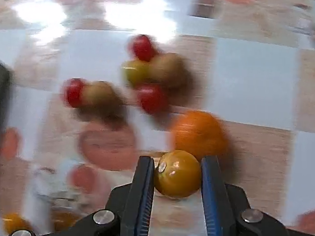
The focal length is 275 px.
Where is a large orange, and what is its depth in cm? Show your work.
Pixel: (198, 132)
Edge pixels: (170, 135), (227, 135)
Size in the image = 227 - 170 = 57 px
Actual size ≈ 3.4 cm
Distance from the camera = focal length · actual size / size in the image = 275 · 3.4 / 57 = 16.4 cm
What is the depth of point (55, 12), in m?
0.258
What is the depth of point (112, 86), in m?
0.215
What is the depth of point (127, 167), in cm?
19.1
